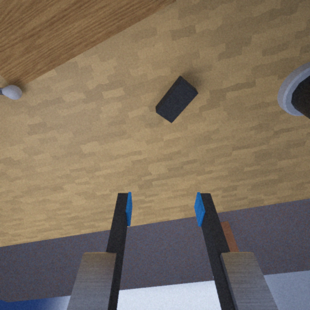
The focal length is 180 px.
From this vantage point, how far off is the box at column 176, row 99 (inches)?
Approximately 12.0 inches
Which one is farther, camera-wise: the bulb at column 11, row 92 or the point at column 25, row 191?
The point at column 25, row 191
Please estimate how far the bulb at column 11, row 92 lies from the point at column 89, row 129. Use inches.
Approximately 5.3 inches
Is the point at column 272, row 186 at less than 30 inches from the camera? Answer yes or no.
Yes
Can you tell if the point at column 108, row 171 is more than 11 inches away from the camera? Answer yes or no.
Yes
closer one? the point at column 131, row 223 / the point at column 257, row 32
The point at column 257, row 32
Depth estimate for the point at column 89, row 129, please. Use inches.
Approximately 14.5 inches
Quick one: depth of the point at column 240, row 172 (inches)?
Approximately 17.7 inches
